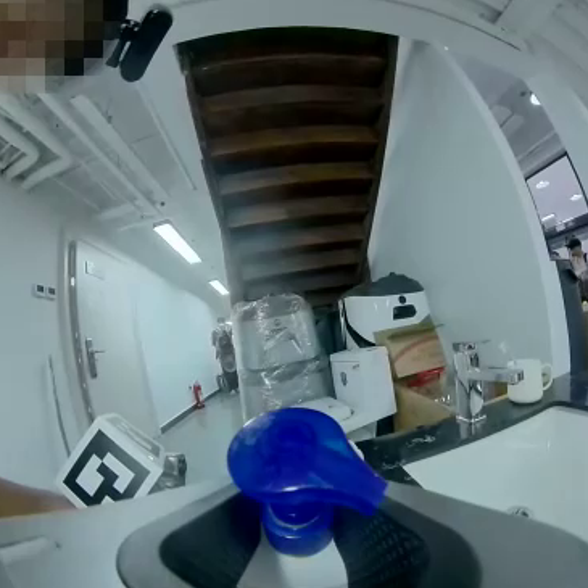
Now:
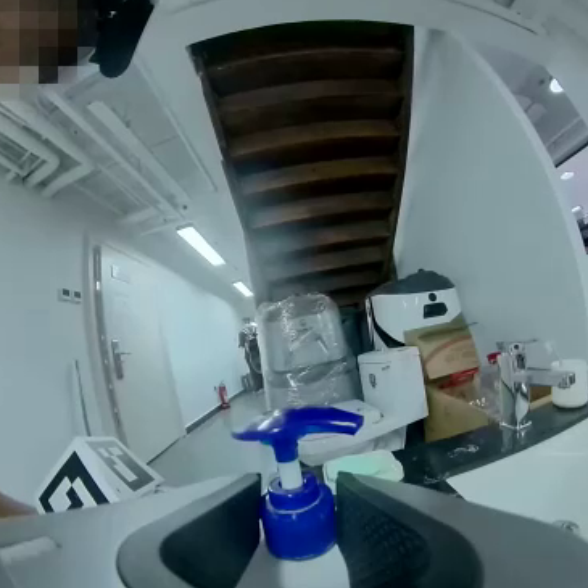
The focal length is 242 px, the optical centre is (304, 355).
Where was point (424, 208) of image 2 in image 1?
[398, 214]
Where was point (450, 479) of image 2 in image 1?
[406, 466]
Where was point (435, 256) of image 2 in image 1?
[407, 260]
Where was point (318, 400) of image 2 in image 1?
[291, 398]
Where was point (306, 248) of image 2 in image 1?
[283, 249]
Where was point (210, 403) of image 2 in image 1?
[184, 402]
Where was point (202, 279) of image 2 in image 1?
[177, 277]
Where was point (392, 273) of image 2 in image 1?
[365, 275]
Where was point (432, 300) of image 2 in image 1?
[402, 302]
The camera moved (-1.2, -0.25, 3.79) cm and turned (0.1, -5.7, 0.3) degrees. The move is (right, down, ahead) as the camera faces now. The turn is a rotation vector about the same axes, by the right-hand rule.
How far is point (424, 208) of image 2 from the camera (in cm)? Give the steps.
In image 1: (398, 214)
Lens distortion: too large to triangulate
Estimated depth ≈ 150.2 cm
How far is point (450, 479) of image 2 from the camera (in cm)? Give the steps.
In image 1: (406, 466)
Lens distortion: too large to triangulate
Estimated depth ≈ 30.7 cm
